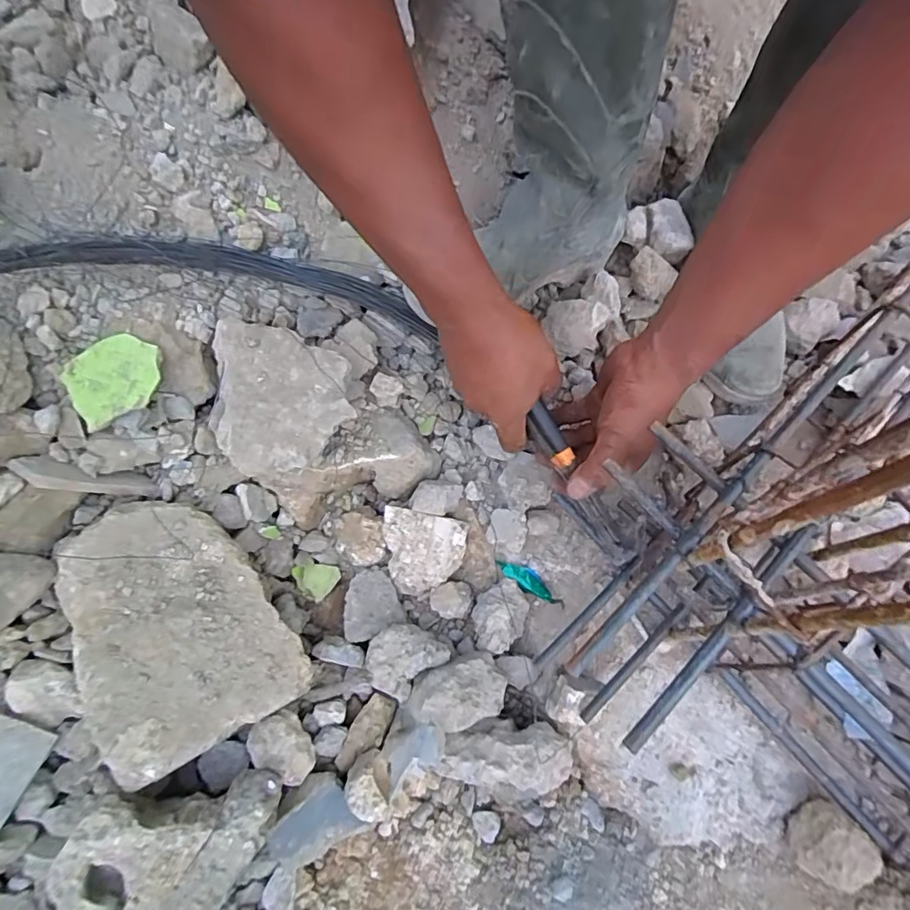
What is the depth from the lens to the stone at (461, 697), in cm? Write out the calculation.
Opposite edges: (411, 717), (504, 675)
Physical span parallel to the image plane ≈ 8.3 cm
Span in pixels = √((504 - 411)² + (717 - 675)²) = 102 px
Focal length ≈ 520 px
Distance from the camera = focal length · physical span / span in pixels = 520 · 8.3 / 102 = 42.3 cm
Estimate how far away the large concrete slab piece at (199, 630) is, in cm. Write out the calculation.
Opposite edges: (95, 522), (223, 739)
Physical span parallel to the image plane ≈ 19.1 cm
Span in pixels = √((223 - 95)² + (739 - 522)²) = 252 px
Distance from the camera = focal length · physical span / span in pixels = 520 · 19.1 / 252 = 39.4 cm
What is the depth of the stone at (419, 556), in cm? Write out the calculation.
Opposite edges: (416, 511), (416, 597)
Physical span parallel to the image plane ≈ 8.1 cm
Span in pixels = 597 - 511 = 86 px
Distance from the camera = focal length · physical span / span in pixels = 520 · 8.1 / 86 = 49.0 cm
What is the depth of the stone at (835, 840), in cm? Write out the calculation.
Opposite edges: (793, 813), (868, 885)
Physical span parallel to the image plane ≈ 7.9 cm
Span in pixels = √((868 - 793)² + (885 - 813)²) = 104 px
Distance from the camera = focal length · physical span / span in pixels = 520 · 7.9 / 104 = 39.5 cm
